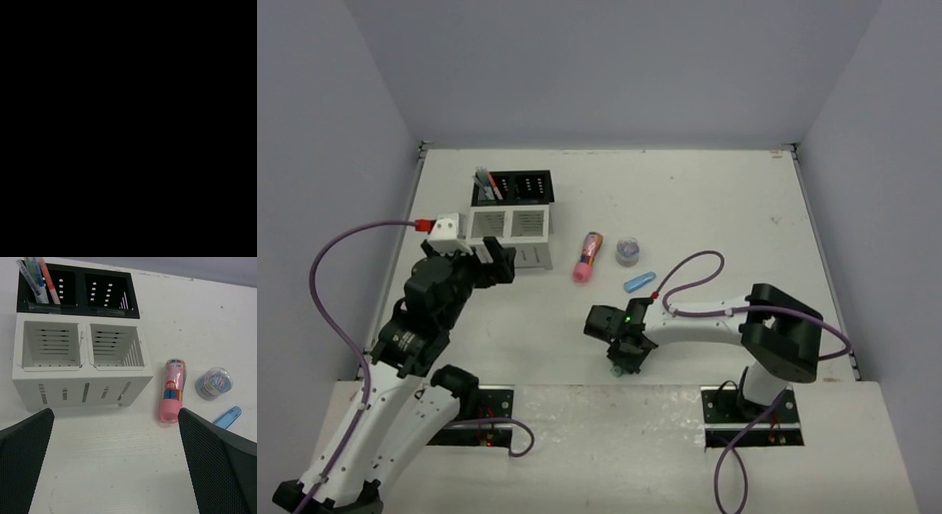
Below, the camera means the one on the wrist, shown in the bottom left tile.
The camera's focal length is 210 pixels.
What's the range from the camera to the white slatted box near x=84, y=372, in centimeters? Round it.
28 cm
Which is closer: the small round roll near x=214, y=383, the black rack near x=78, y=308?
the black rack
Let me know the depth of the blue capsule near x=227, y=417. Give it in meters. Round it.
0.45 m
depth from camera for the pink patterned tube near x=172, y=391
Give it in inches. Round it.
16 in
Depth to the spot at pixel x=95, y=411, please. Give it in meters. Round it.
0.39 m
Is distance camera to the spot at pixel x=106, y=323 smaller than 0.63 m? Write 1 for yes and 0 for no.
1
